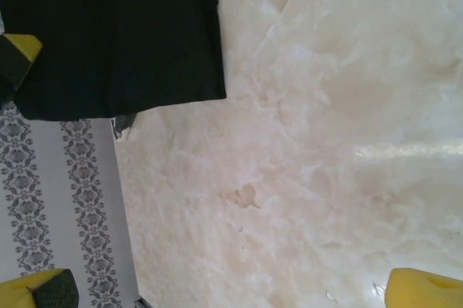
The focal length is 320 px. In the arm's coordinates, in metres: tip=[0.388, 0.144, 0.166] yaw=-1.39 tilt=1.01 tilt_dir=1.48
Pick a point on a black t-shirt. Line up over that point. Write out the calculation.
Black t-shirt: at (109, 42)
Where the gripper would land: (456, 194)
Gap right in the picture ≈ -0.354 m
Gap up in the picture ≈ 0.119 m
Picture right, in the arm's axes = (cos(yaw), sin(yaw)) = (cos(-1.39), sin(-1.39)) = (0.180, -0.984)
Picture up, in the arm's axes = (-sin(yaw), cos(yaw)) = (0.984, 0.180)
Move = gap right · picture right + gap up · picture up = -0.354 · (0.180, -0.984) + 0.119 · (0.984, 0.180) = (0.053, 0.370) m
Target = tip + move = (0.388, 0.144) + (0.053, 0.370) = (0.441, 0.514) m
Length of the move = √(0.053² + 0.370²) = 0.374 m
Lined up to begin with (within 0.02 m)? 0.374 ≥ 0.02, so no
